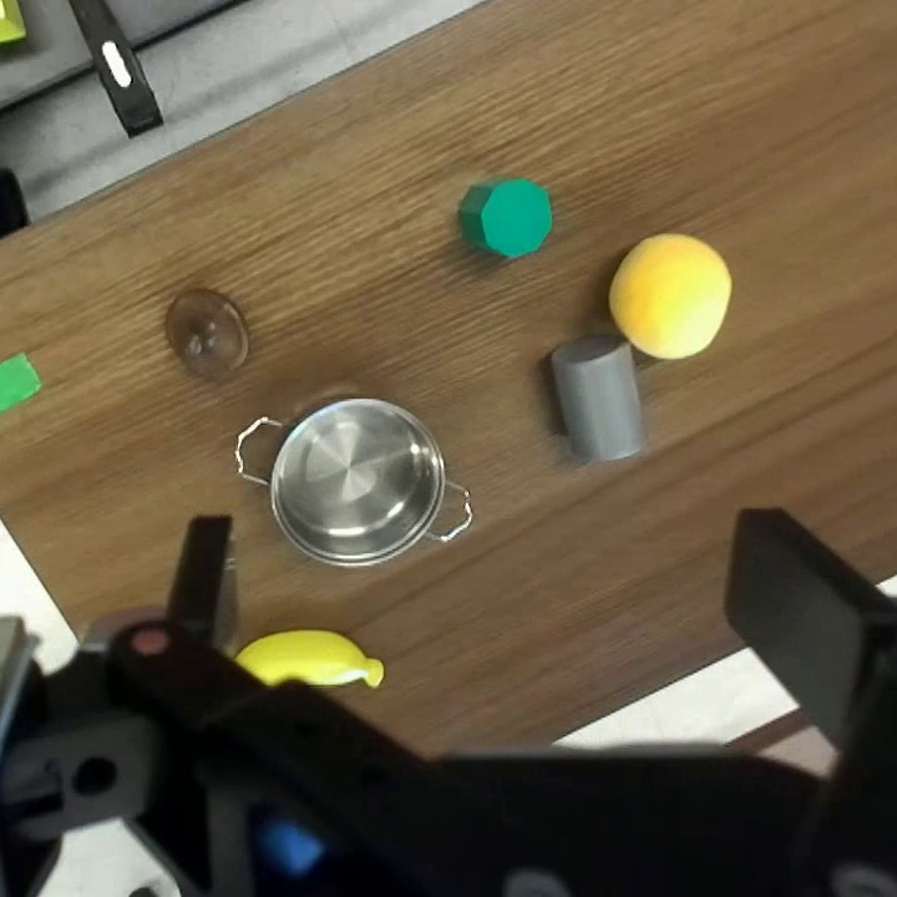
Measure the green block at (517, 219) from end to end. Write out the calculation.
True size ≈ 4.8 cm
Endpoints: (460, 219), (552, 219)
Size in pixels = 552 − 460 = 92 px
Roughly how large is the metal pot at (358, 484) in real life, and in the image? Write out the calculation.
True size ≈ 10.1 cm
Endpoints: (270, 501), (444, 464)
Size in pixels = √((444 − 270)² + (501 − 464)²) = 178 px
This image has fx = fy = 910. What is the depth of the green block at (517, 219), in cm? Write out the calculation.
Depth = focal length × true size / size in pixels = 910 × 4.8 / 92 = 47.5 cm
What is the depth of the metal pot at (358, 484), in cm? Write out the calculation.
Depth = focal length × true size / size in pixels = 910 × 10.1 / 178 = 51.6 cm
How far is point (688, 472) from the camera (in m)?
0.57
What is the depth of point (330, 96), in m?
0.48
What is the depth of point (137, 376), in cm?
50.7
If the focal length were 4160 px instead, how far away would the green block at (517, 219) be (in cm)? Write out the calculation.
Depth = focal length × true size / size in pixels = 4160 × 4.8 / 92 = 217.0 cm
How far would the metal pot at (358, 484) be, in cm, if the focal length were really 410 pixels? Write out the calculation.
Depth = focal length × true size / size in pixels = 410 × 10.1 / 178 = 23.3 cm
